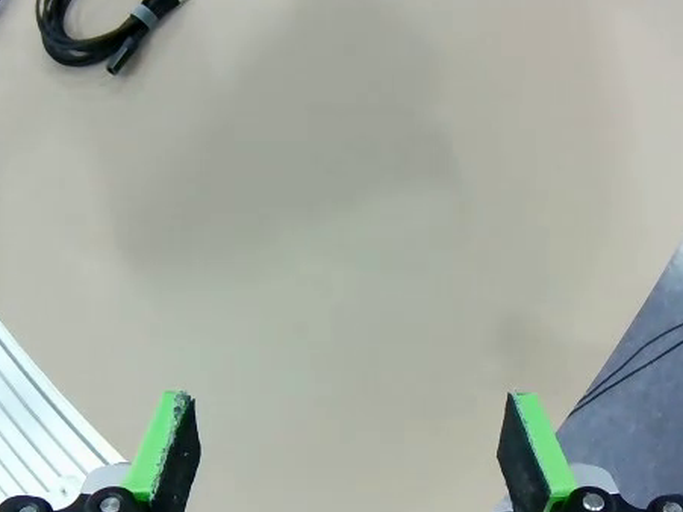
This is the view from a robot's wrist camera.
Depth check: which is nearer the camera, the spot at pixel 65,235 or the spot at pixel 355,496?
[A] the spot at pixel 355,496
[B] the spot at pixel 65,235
A
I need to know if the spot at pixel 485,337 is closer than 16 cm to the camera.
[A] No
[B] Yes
A
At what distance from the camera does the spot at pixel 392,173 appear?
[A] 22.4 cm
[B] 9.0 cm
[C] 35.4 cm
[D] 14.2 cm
C
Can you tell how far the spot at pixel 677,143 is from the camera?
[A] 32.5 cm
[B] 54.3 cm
A
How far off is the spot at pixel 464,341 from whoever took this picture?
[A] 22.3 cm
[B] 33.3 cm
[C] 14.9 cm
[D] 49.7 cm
B
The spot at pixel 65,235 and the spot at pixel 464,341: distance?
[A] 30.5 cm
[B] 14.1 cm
A
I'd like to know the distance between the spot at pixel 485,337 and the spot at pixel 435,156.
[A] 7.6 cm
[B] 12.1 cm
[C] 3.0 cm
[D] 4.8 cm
B
